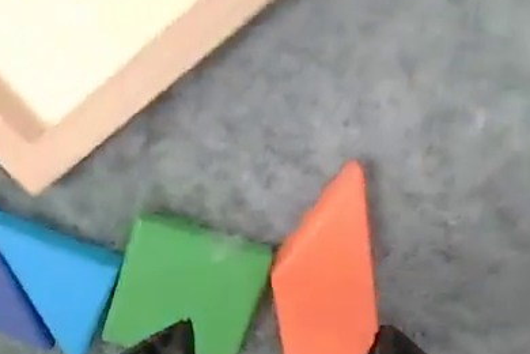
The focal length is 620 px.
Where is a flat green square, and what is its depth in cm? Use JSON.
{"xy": [189, 286], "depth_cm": 15.5}
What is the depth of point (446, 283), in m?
0.17
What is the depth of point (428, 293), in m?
0.17
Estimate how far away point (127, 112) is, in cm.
13.9
